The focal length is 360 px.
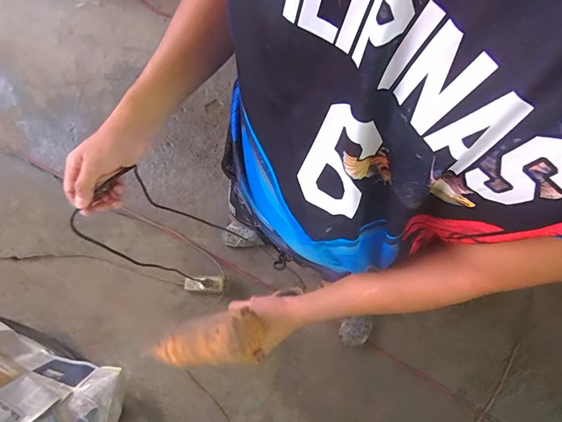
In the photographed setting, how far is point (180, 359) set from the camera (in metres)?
0.51

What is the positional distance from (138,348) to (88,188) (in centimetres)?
96.0

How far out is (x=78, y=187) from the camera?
44.6 cm

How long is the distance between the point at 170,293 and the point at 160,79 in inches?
39.48

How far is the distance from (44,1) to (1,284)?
1.20 m

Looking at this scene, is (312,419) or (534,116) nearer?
(534,116)

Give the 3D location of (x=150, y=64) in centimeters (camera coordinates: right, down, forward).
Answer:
(-16.0, -18.1, 44.2)

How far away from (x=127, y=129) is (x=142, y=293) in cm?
98.0

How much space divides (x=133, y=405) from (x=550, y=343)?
147.9cm

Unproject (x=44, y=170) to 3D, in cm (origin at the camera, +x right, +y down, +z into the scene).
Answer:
(-93.2, -15.9, 141.2)

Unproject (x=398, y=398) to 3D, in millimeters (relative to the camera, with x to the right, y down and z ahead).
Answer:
(406, 650, 1240)

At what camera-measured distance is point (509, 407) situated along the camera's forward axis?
1.25 m

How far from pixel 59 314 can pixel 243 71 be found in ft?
4.28

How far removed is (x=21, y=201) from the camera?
1.35m

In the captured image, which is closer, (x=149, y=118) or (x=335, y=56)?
(x=335, y=56)

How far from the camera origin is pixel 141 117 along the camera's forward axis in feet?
1.49

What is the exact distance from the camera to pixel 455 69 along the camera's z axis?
194 millimetres

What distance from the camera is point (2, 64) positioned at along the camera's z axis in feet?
4.93

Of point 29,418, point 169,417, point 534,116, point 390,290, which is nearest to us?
point 534,116

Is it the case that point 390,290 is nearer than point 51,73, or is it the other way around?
point 390,290

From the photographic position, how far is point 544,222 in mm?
216

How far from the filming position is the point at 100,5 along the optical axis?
1567mm

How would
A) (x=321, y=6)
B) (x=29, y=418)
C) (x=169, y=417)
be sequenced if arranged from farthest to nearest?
(x=169, y=417) → (x=29, y=418) → (x=321, y=6)
